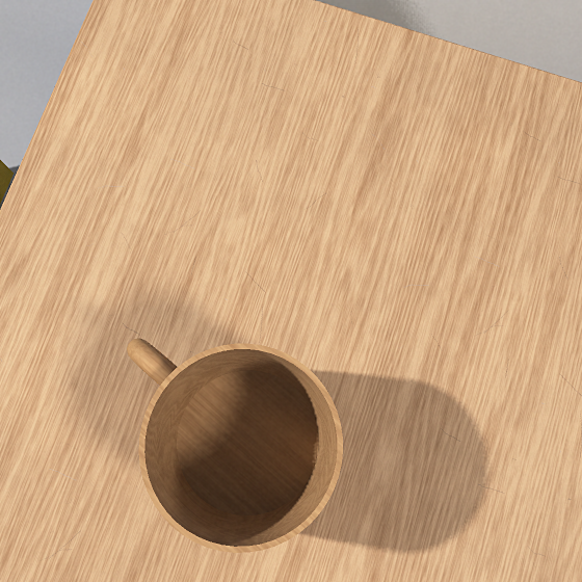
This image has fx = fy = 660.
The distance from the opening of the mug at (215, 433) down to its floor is 73 millimetres.
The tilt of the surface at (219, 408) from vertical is 90°.
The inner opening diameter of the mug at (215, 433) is 78 millimetres.
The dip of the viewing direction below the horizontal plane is 78°.
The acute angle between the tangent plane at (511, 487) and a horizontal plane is 0°.
